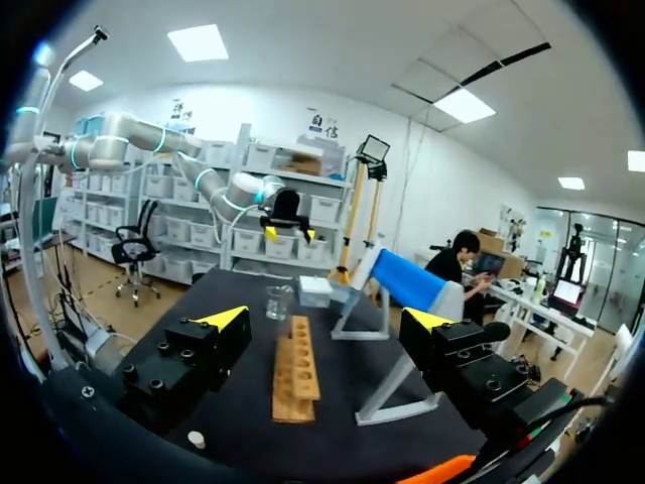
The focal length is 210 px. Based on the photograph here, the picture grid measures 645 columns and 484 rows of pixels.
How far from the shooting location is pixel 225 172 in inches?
85.34

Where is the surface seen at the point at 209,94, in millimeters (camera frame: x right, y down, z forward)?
(-1589, -1907, 2081)

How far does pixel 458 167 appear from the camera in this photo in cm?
284.8

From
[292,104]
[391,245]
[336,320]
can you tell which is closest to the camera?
[336,320]

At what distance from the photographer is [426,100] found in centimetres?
198.7

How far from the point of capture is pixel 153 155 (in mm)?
1696

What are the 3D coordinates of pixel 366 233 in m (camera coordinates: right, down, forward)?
(0.500, -0.026, 2.658)

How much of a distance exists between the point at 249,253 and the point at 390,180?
194.9 cm

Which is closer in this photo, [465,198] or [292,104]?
[292,104]

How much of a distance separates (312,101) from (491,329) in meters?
2.981

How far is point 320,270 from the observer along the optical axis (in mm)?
2402

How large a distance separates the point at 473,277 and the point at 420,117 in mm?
2249

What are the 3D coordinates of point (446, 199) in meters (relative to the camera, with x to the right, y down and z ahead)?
(1.849, -0.557, 2.872)

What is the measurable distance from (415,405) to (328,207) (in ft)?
6.178

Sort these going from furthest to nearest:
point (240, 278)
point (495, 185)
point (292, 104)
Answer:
point (495, 185) → point (292, 104) → point (240, 278)

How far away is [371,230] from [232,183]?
1810 millimetres

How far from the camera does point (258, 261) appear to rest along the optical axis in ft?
7.334

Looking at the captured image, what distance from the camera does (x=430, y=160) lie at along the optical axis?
2.744 meters

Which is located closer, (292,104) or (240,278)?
(240,278)

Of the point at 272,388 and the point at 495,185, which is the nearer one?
the point at 272,388

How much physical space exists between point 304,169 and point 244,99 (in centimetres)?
137.9

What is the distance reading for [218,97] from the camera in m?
2.118

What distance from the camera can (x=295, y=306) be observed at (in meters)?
0.690
